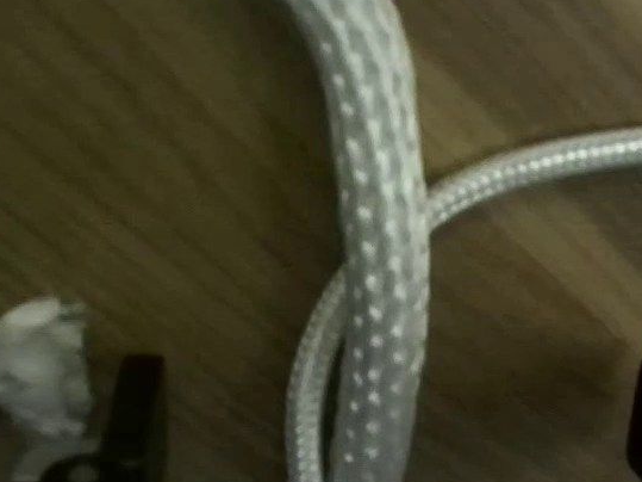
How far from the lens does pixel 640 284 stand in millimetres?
169

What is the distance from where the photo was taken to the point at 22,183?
0.144m

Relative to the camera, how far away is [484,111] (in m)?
0.152

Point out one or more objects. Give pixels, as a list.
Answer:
- thick braided rope [381, 190]

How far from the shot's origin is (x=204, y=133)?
0.146 metres

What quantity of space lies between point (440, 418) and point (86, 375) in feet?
0.229

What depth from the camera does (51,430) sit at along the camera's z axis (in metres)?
0.156

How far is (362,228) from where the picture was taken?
143mm

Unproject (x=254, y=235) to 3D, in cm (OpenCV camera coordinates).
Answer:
(-1.2, -0.1, 15.4)

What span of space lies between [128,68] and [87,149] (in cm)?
1.5

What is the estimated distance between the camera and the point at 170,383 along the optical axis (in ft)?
0.534

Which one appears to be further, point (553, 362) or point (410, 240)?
point (553, 362)

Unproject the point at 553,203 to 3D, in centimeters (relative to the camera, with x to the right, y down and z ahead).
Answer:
(4.1, -0.7, 16.0)

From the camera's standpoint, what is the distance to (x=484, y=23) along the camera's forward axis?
0.480 ft

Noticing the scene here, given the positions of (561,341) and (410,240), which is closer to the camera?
(410,240)

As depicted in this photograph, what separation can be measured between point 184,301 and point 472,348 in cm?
5.6
